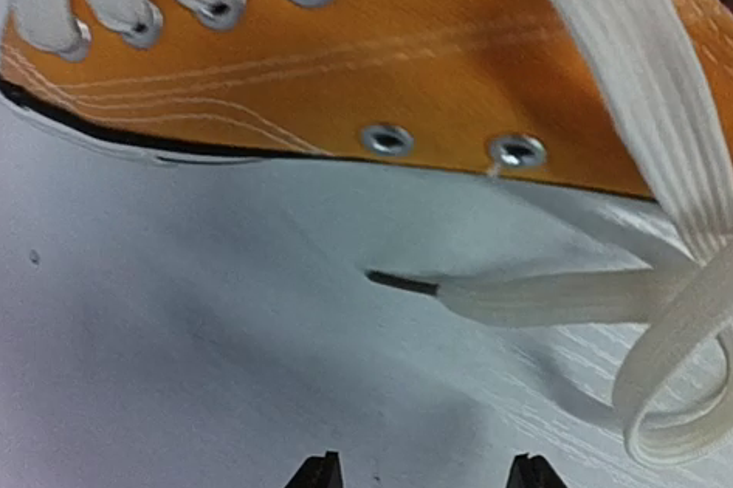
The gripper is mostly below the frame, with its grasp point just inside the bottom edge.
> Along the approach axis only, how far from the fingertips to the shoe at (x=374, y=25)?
0.4 inches
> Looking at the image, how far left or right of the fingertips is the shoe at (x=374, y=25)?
0.3 inches left
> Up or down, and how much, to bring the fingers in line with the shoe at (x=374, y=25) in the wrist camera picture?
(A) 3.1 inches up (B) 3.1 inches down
A
